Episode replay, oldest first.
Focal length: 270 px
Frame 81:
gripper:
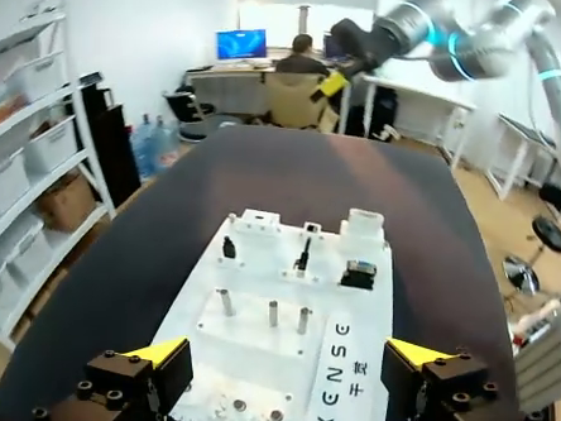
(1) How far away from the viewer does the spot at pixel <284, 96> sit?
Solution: 1819 millimetres
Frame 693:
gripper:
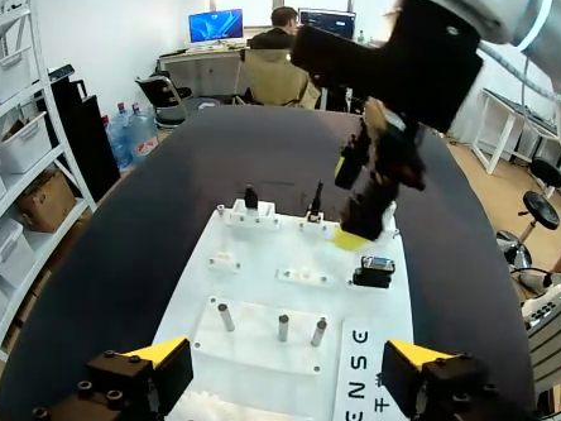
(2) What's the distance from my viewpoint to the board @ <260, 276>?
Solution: 284 millimetres
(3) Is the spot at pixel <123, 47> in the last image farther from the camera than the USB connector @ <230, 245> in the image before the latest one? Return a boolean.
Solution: true
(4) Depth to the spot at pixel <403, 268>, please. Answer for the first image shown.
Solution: 342 millimetres
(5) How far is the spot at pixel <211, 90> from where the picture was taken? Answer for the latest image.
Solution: 2881 millimetres
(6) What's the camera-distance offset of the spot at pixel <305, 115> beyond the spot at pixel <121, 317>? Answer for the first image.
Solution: 1602 millimetres
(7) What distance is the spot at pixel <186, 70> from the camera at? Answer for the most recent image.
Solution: 2716 millimetres
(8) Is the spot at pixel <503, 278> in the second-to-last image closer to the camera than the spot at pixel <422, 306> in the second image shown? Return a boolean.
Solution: false
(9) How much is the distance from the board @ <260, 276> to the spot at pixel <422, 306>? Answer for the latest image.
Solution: 187 millimetres
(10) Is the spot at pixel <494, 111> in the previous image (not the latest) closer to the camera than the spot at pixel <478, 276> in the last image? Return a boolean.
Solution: false
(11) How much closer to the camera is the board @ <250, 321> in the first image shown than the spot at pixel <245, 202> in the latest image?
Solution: 60 millimetres
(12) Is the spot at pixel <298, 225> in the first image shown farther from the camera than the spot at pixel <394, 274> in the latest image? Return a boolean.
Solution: true
